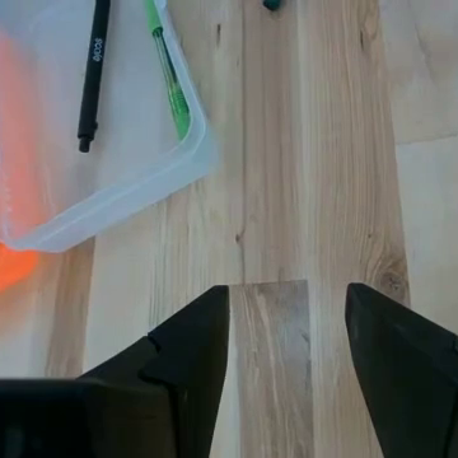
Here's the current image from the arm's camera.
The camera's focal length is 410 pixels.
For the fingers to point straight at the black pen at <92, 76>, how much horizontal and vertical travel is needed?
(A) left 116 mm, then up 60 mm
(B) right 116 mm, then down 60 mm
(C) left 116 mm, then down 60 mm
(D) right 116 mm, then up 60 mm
A
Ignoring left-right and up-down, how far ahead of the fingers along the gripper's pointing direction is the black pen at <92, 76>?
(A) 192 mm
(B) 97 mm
A
